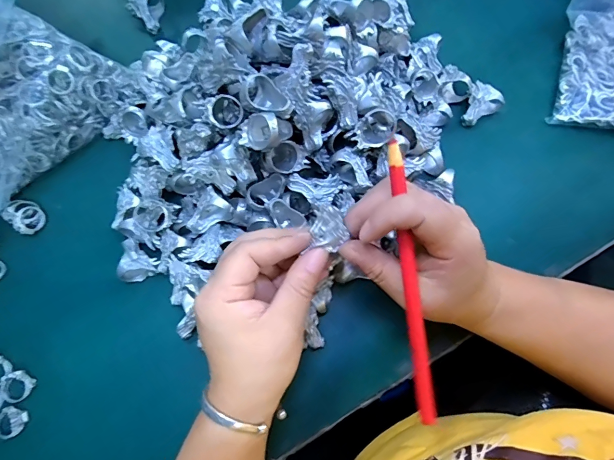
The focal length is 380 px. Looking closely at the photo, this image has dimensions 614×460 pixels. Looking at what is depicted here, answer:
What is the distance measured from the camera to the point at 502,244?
1.035 feet

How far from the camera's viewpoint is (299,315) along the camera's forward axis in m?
0.224

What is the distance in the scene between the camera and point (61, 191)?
1.128 feet

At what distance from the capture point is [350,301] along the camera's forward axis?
305 mm

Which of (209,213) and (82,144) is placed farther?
(82,144)

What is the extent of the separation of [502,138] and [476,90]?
50 mm

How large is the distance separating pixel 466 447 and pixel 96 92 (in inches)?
15.49

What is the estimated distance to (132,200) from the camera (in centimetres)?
31.7

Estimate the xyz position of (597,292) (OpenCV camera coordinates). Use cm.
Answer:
(21.3, 4.6, 27.6)

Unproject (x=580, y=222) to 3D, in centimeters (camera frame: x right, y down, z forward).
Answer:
(23.1, -0.6, 31.8)

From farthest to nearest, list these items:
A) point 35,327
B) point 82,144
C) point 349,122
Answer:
point 82,144 → point 35,327 → point 349,122

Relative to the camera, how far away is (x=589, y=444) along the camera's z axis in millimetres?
201

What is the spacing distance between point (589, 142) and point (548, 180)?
56 mm

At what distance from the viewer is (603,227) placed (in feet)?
1.038

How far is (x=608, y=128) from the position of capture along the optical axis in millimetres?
338

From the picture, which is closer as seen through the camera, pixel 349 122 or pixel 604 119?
pixel 349 122

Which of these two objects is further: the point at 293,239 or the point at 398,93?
the point at 398,93

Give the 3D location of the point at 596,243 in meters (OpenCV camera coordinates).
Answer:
(0.237, 0.011, 0.309)

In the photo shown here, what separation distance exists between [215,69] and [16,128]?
175mm

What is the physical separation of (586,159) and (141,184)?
38.6 centimetres

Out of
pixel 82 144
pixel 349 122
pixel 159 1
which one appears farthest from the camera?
pixel 159 1

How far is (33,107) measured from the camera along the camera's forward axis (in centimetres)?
30.5

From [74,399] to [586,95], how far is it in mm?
506
